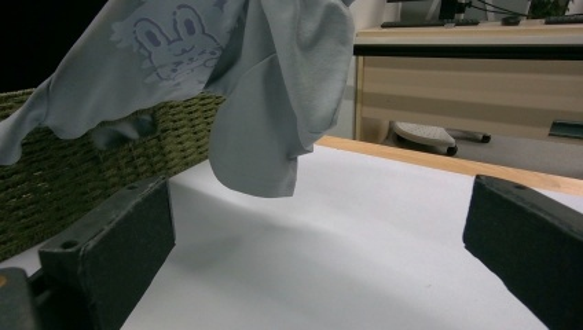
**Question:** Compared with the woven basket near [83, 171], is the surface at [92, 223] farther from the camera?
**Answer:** No.

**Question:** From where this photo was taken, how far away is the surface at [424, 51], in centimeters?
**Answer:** The surface at [424, 51] sits about 107.7 centimeters away.

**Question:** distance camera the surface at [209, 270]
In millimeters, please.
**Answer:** Depth: 274 millimeters.

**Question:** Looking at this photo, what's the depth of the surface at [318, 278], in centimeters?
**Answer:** It's roughly 25.9 centimeters from the lens.

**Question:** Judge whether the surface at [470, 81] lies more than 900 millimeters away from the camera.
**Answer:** Yes.

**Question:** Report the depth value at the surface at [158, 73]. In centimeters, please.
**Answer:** It's about 25.6 centimeters away.

